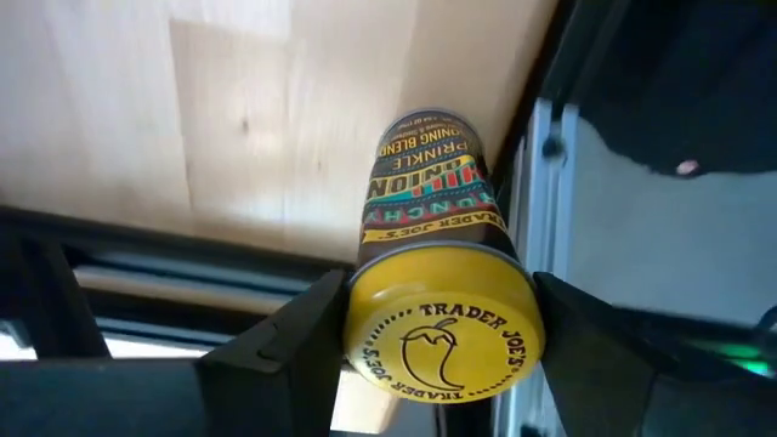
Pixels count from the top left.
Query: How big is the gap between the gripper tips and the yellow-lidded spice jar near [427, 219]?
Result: 0.021 metres away.
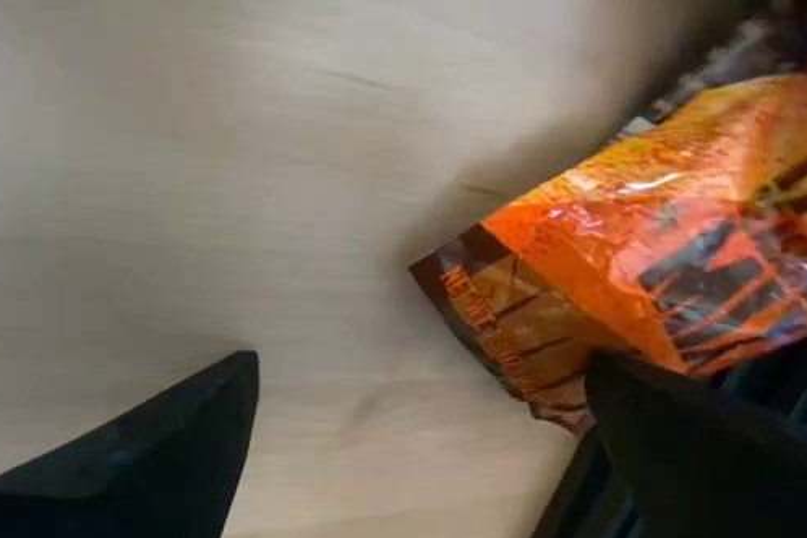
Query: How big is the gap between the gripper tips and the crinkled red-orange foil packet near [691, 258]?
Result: 0.058 metres away.
